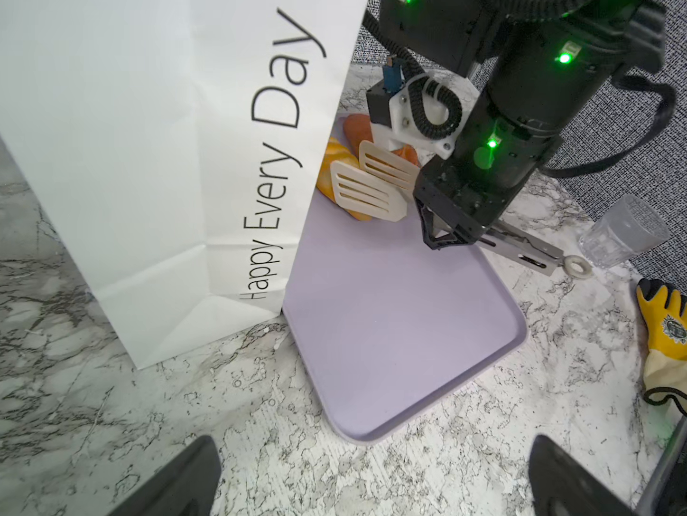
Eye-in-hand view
(1) The point at x=586, y=486 and the white paper bag located at x=123, y=151: which is further from the camera?
A. the point at x=586, y=486
B. the white paper bag located at x=123, y=151
Solution: B
(2) Estimate the distance that separates the white paper bag located at x=123, y=151 and the point at x=484, y=343.
A. 190 millimetres
B. 1147 millimetres
C. 630 millimetres
D. 346 millimetres
Solution: D
(3) Depth-wise, the point at x=484, y=343 or the point at x=588, y=154: which comes first?
A. the point at x=484, y=343
B. the point at x=588, y=154
Solution: A
